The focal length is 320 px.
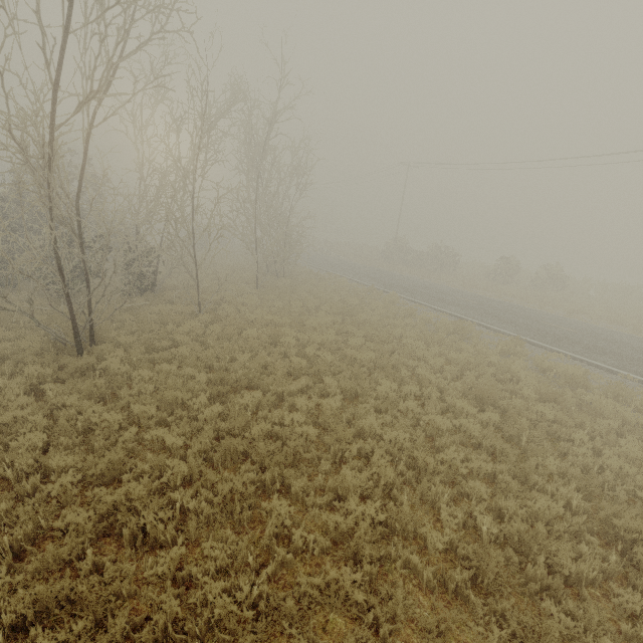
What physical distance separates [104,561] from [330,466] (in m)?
3.76

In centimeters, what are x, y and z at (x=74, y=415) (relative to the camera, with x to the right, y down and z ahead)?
(-530, 202, 691)

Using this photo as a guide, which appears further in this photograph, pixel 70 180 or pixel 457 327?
pixel 70 180

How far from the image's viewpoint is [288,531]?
16.9ft

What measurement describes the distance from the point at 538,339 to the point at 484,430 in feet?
32.5

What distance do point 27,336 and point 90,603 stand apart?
10021mm

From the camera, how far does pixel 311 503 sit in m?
5.65

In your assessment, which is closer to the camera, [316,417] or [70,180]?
[316,417]

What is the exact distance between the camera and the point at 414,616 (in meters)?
4.23

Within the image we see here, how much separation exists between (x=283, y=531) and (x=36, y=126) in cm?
1099

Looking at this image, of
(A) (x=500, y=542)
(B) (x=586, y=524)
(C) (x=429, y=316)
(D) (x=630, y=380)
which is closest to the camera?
(A) (x=500, y=542)

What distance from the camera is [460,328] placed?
15.2 metres

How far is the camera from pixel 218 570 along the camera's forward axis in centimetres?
450

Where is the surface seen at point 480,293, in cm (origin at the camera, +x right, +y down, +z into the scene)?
(1251, -217, 2525)

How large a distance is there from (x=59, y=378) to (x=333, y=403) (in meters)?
7.70

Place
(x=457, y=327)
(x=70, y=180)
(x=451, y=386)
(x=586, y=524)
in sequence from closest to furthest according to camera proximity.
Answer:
(x=586, y=524)
(x=451, y=386)
(x=457, y=327)
(x=70, y=180)

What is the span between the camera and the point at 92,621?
384cm

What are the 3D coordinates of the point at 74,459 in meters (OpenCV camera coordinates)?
(-4.52, 2.53, 5.89)

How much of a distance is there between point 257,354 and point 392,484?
23.0ft

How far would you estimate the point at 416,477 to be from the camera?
6500 millimetres

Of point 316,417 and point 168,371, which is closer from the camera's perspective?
point 316,417

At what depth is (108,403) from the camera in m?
7.95

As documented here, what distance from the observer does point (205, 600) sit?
4.16 m
